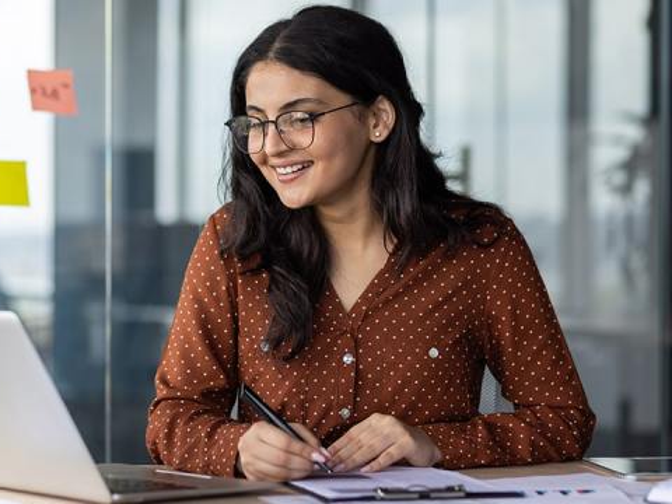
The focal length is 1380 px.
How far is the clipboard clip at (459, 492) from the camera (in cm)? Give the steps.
Edges: (376, 494), (522, 491)
Real size: about 16.6 cm
Size in the image = sqrt((522 - 376)^2 + (494 - 491)^2) = 146 px
Distance from the camera = focal length * real size / size in the image = 1380 * 16.6 / 146 = 156.9 cm
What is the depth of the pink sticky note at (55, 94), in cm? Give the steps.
Edges: (28, 91), (75, 91)
Real size: about 13.1 cm
Size in the image = 75 - 28 = 47 px
Distance from the camera = focal length * real size / size in the image = 1380 * 13.1 / 47 = 384.6 cm
